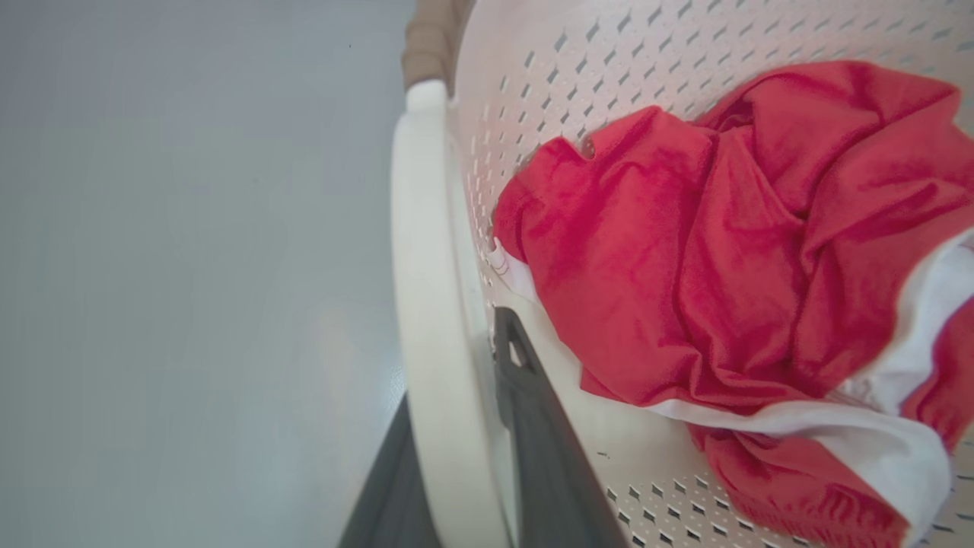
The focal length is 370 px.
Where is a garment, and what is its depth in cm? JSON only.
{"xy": [739, 252], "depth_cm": 17.9}
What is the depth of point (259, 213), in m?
0.204
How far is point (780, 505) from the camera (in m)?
0.150
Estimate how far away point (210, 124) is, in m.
0.203
